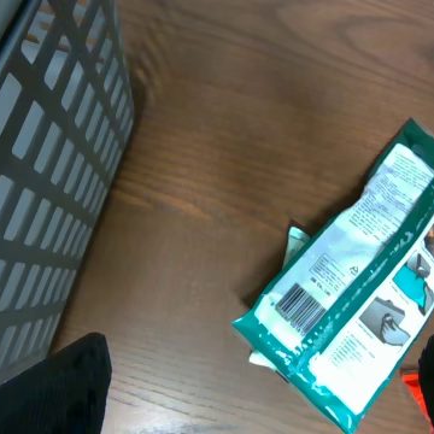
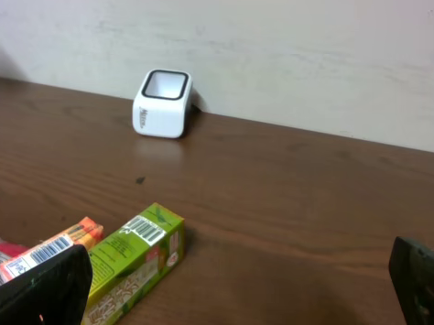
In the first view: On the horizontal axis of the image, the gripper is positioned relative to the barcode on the left.
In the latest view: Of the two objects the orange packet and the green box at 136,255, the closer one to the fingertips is the green box.
